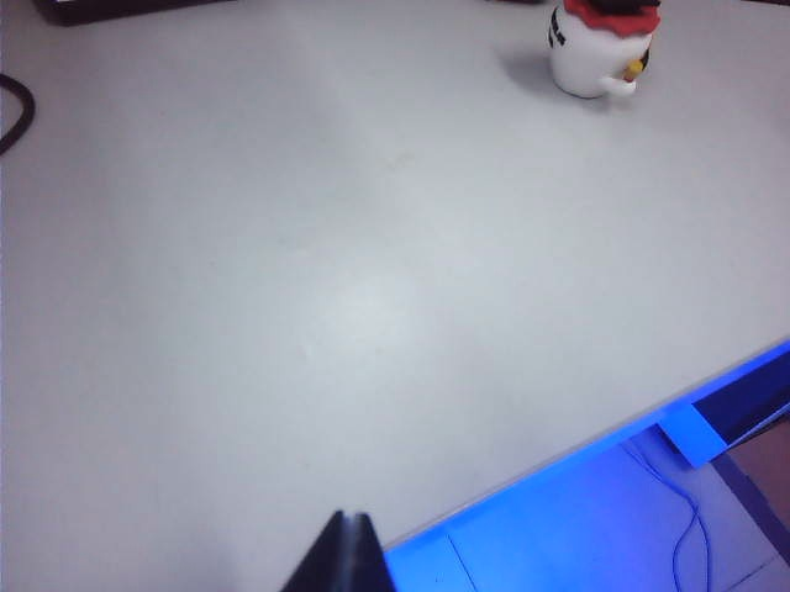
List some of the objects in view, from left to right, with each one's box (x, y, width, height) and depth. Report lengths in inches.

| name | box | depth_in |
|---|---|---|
| black cable | [0, 73, 36, 82] | 9.5 |
| white snowman figurine | [548, 0, 112, 97] | 11.1 |
| blue cable | [623, 443, 89, 149] | 41.6 |

